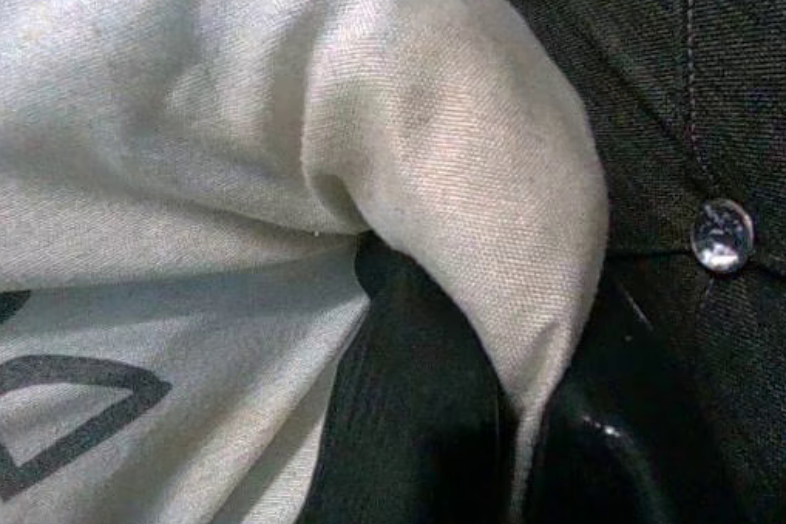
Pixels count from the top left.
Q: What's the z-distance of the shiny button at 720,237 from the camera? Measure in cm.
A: The camera is 11.5cm from the shiny button at 720,237.
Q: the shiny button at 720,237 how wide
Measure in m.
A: The shiny button at 720,237: about 0.012m.
